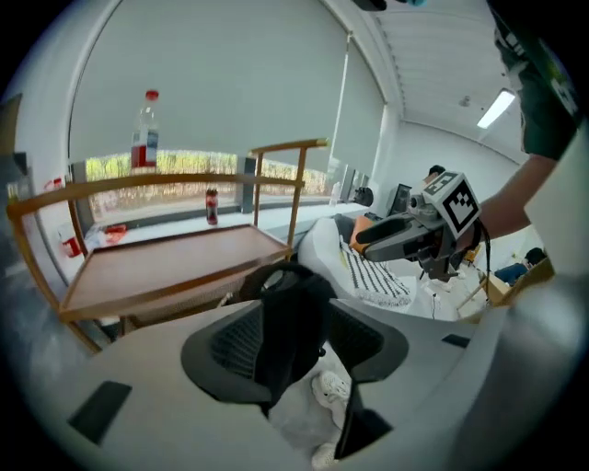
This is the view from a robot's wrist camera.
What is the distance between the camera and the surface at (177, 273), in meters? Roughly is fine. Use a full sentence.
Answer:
The distance from the camera to the surface at (177, 273) is 0.30 meters.
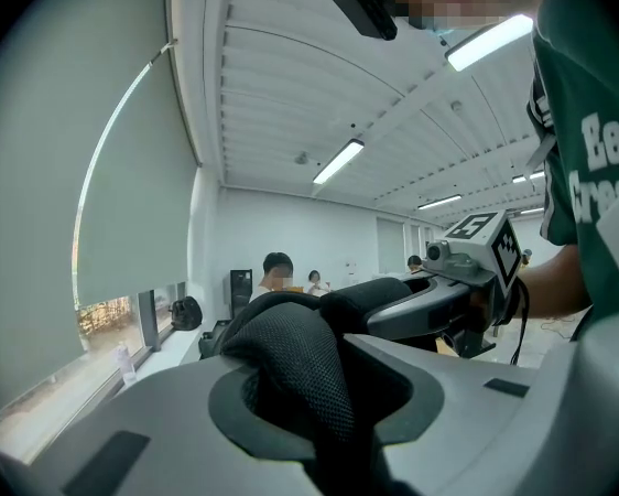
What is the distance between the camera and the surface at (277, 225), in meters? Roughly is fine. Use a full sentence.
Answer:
The distance from the camera to the surface at (277, 225) is 4.23 meters.
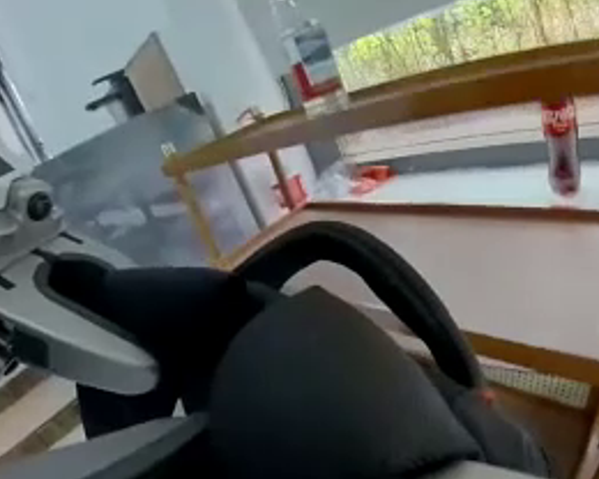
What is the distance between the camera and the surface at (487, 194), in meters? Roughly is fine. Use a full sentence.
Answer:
The distance from the camera to the surface at (487, 194) is 0.73 meters.
